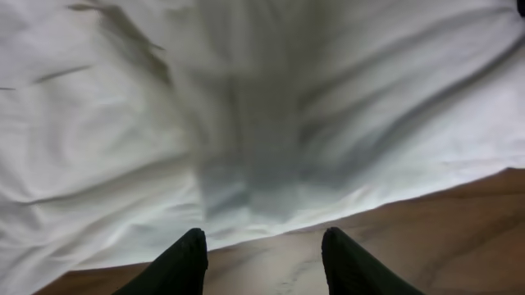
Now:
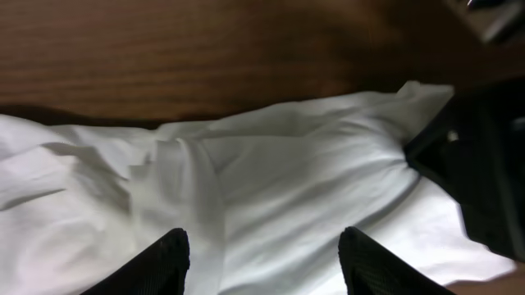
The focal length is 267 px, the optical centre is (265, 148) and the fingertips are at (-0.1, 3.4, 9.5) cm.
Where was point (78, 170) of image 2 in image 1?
[105, 25]
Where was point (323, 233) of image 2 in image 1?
[406, 98]
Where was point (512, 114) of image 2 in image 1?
out of view
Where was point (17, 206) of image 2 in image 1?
[47, 84]
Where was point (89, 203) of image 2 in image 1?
[123, 77]
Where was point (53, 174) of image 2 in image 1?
[80, 46]
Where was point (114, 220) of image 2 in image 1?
[153, 92]
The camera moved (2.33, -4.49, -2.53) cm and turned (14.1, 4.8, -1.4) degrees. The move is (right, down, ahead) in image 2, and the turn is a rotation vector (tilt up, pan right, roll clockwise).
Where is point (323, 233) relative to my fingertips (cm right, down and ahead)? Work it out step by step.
In image 1: (406, 98)
Lens distortion: small
Corrected for the turn = (406, 98) rotated by (-14.1, -4.8, 1.4) degrees = (377, 168)
Parallax in y = 168 - 233 = -65 px
Pixels from centre = 168 - 148 = 20 px
Depth = (focal length * move down - pixels from centre * move ahead) / parallax = (267 * (-4.49) - 20 * (-2.53)) / (-65) = (-1198.83 - (-50.6)) / (-65) = -1148.23 / (-65) = 17.7 cm
Right of the camera = (x - centre x) * depth / focal length = (323 - 265) * 17.7 / 267 = 3.8 cm
Down from the camera = (y - centre y) * depth / focal length = (233 - 148) * 17.7 / 267 = 5.6 cm
Offset = (right, down, depth) - fingertips = (3.8, 5.6, 17.7) - (-0.1, 3.4, 9.5) = (3.9, 2.2, 8.2) cm
If I closed now, would that point be between the fingertips? no
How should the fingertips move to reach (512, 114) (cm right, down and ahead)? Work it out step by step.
In image 1: out of view, so can't triangulate
Depth ~ 9.8 cm
Right of the camera = (x - centre x) * depth / focal length = (512 - 265) * 9.8 / 267 = 9.1 cm
Down from the camera = (y - centre y) * depth / focal length = (114 - 148) * 9.8 / 267 = -1.2 cm
Offset = (right, down, depth) - fingertips = (9.1, -1.2, 9.8) - (-0.1, 3.4, 9.5) = (9.2, -4.6, 0.3) cm
If I closed now, would that point be between the fingertips? no
